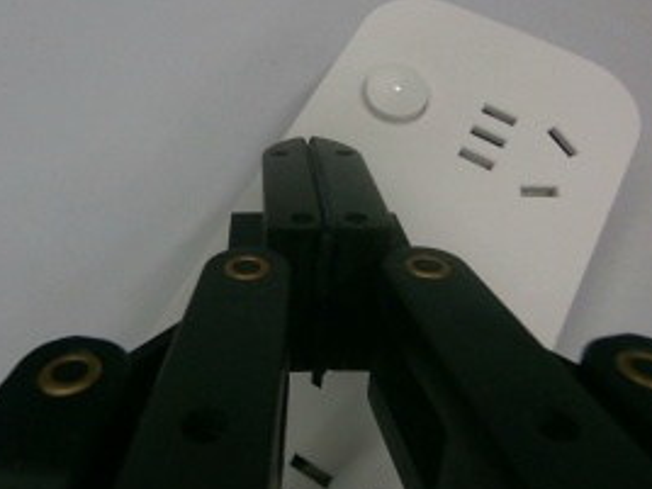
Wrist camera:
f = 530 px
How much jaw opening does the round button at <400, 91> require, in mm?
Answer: 15 mm.
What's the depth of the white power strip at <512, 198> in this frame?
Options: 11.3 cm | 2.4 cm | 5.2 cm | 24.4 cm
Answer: 11.3 cm
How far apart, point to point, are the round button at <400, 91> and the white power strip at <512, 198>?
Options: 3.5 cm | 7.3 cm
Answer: 3.5 cm
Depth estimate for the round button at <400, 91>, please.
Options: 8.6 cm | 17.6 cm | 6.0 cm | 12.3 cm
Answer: 12.3 cm
